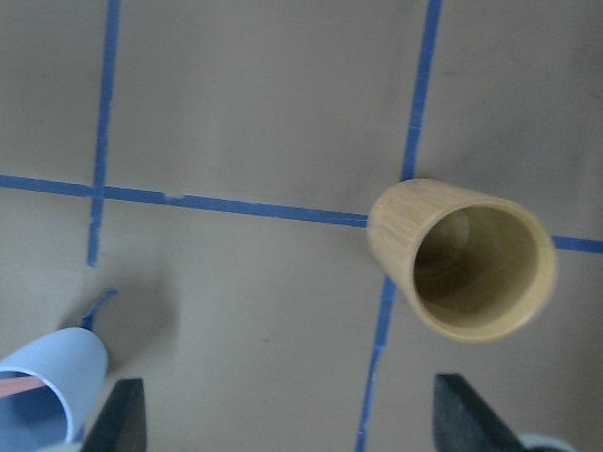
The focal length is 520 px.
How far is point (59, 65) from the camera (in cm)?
41.0
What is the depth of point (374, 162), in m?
0.405
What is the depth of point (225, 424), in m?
0.443
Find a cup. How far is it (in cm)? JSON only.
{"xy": [470, 257], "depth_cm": 37.7}
